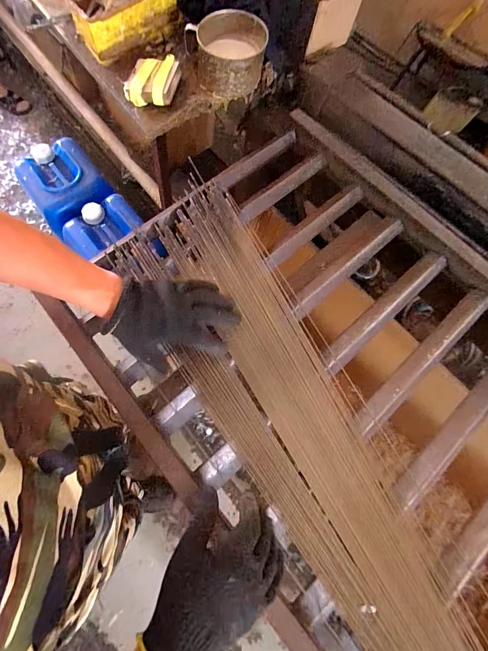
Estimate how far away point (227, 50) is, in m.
0.59
